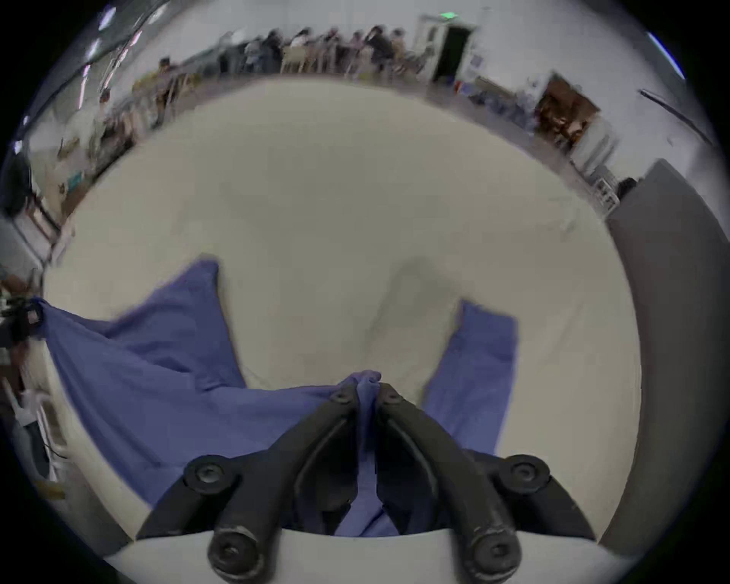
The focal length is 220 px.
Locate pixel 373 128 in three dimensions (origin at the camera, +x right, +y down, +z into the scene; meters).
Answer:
(0.020, -0.398, 0.428)

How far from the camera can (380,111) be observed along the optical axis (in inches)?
20.09

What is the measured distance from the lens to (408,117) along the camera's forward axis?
511 millimetres

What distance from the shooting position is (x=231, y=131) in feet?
1.262

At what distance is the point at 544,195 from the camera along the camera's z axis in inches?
17.04

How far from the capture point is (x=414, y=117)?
521 mm

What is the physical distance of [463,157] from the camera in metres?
0.423

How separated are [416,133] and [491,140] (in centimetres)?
36.4

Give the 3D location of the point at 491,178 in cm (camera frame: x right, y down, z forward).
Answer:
(29.2, -26.2, 39.9)

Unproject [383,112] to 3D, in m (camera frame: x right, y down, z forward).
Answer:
(0.055, -0.542, 0.505)

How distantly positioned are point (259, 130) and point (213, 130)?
0.179 m

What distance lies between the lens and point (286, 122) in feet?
1.354

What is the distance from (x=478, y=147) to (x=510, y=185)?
0.610ft

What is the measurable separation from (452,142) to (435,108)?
1.247ft

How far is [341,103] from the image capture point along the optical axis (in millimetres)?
518

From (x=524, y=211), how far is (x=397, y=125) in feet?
1.254

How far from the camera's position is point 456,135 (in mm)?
499

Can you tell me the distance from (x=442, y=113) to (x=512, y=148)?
0.305 meters
